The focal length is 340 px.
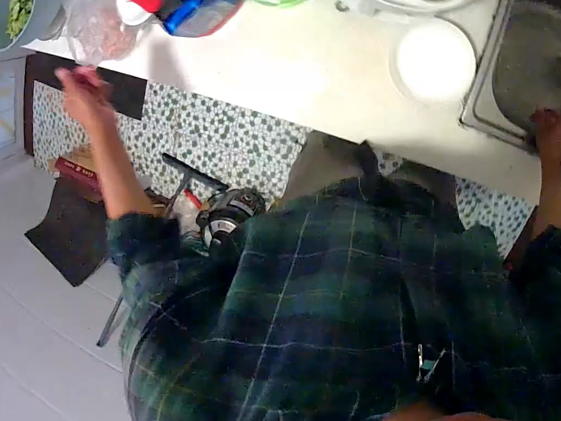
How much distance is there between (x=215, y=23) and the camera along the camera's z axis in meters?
0.487

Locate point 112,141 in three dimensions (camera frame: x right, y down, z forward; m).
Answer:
(-0.244, -0.088, 0.430)

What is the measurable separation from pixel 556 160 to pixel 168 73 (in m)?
0.753

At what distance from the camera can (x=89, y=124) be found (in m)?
0.412

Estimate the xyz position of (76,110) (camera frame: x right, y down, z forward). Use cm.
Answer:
(-30.3, -13.0, 40.7)

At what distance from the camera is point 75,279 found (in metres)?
1.171

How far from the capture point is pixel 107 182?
1.384ft

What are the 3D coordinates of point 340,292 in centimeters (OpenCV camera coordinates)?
(4.6, 6.7, 26.2)

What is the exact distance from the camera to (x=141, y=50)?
577mm

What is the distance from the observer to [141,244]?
0.424m

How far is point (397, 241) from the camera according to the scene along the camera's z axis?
1.017 ft

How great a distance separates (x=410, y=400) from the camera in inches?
6.70

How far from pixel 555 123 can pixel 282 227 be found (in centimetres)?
51.4

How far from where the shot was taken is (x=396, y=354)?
0.669ft
